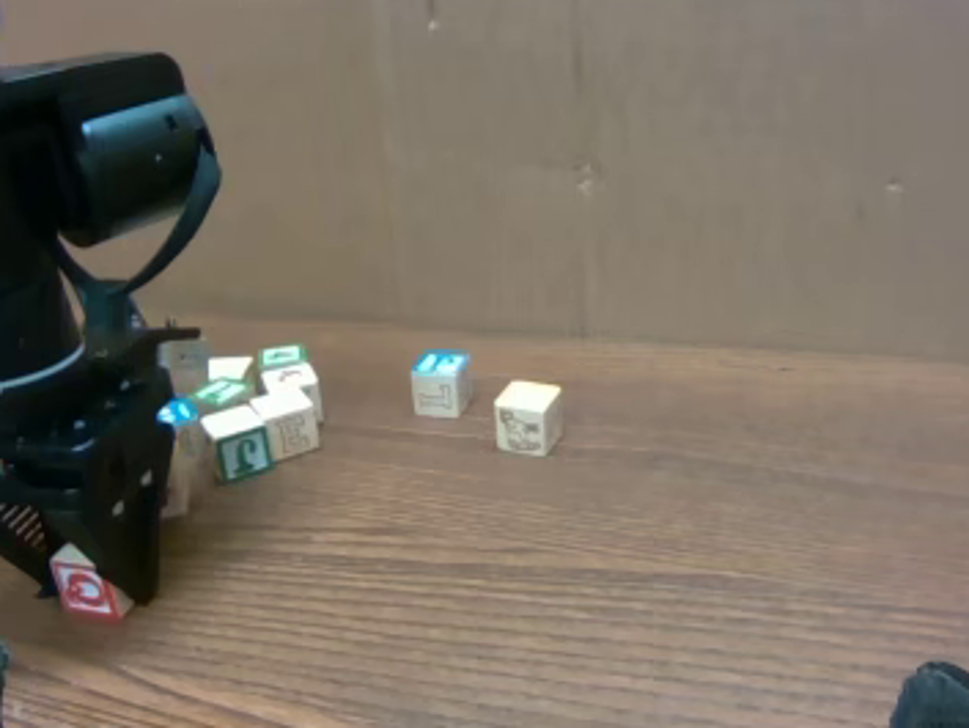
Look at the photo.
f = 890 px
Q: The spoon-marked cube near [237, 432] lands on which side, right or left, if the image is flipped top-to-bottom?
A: left
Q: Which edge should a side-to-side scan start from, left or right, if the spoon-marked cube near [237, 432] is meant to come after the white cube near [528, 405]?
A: right
